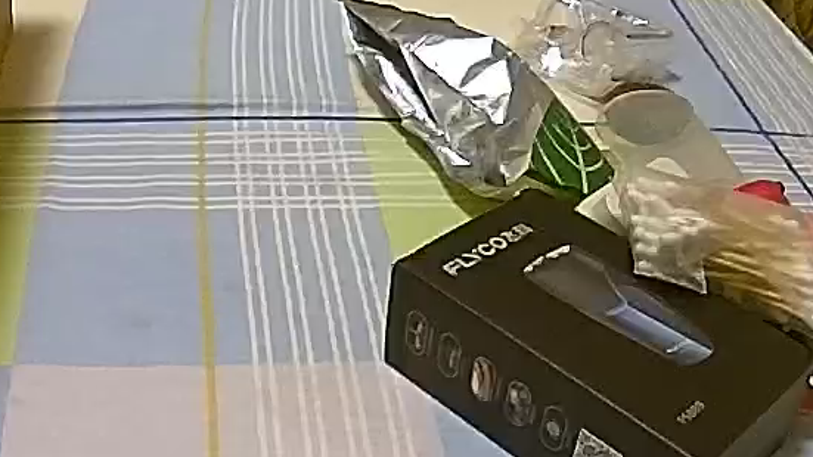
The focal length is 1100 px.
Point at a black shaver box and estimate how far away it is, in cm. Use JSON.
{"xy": [644, 397], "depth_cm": 33.2}
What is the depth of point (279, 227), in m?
0.455
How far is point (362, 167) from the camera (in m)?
0.496
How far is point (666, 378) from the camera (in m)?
0.341
